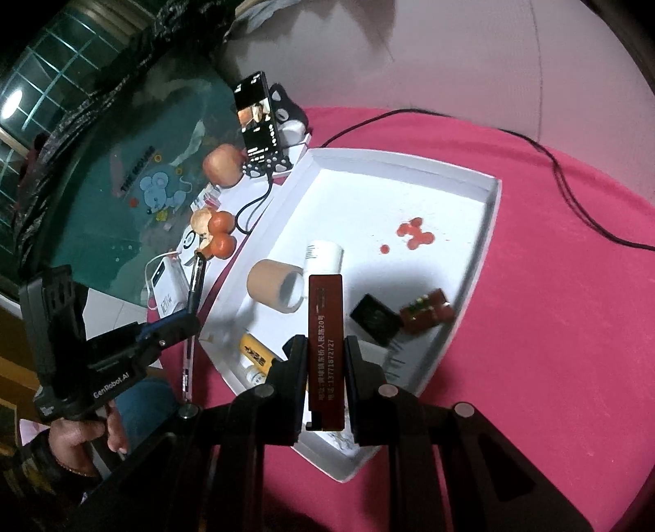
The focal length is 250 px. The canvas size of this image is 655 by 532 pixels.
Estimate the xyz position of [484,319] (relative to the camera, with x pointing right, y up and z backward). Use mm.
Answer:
(140, -38, -188)

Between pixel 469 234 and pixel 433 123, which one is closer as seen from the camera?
pixel 469 234

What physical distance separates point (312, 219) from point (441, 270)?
6.94 inches

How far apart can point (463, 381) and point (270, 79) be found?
0.587 m

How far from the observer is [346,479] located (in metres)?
0.156

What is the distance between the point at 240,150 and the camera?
50.8cm

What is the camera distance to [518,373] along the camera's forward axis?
15.5cm

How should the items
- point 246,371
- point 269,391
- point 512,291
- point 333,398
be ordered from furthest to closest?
point 246,371, point 512,291, point 333,398, point 269,391

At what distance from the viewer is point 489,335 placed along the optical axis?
7.12 inches

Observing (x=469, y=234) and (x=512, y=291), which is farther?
(x=469, y=234)

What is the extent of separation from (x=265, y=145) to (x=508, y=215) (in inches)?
13.94

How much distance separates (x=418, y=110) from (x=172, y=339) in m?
0.419

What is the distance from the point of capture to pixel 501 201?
0.210 m

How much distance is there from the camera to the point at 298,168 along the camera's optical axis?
1.056ft

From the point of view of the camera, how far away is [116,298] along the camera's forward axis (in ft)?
2.429

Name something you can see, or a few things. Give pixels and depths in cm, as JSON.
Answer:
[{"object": "yellow tube", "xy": [258, 354], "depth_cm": 27.4}, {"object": "flat dark red comb-like bar", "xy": [324, 327], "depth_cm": 10.8}]

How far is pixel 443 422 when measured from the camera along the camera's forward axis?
0.064 meters

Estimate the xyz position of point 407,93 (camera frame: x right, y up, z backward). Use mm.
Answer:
(120, 265, -282)
